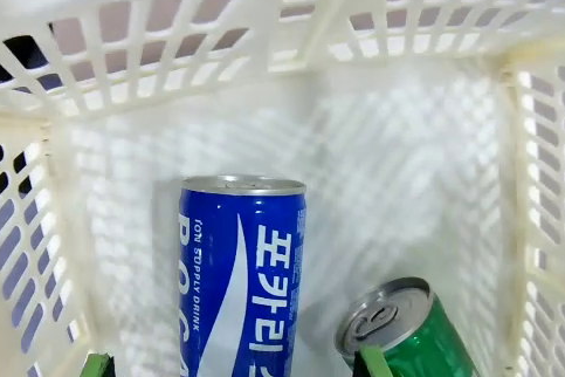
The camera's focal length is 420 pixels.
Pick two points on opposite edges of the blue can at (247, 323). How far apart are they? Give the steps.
Actual size ~ 4.5 cm
Opposite edges: (179, 323), (295, 323)
Size in pixels = 295 - 179 = 116 px
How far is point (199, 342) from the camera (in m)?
0.158
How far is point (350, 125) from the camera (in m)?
0.187
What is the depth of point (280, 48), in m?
0.138
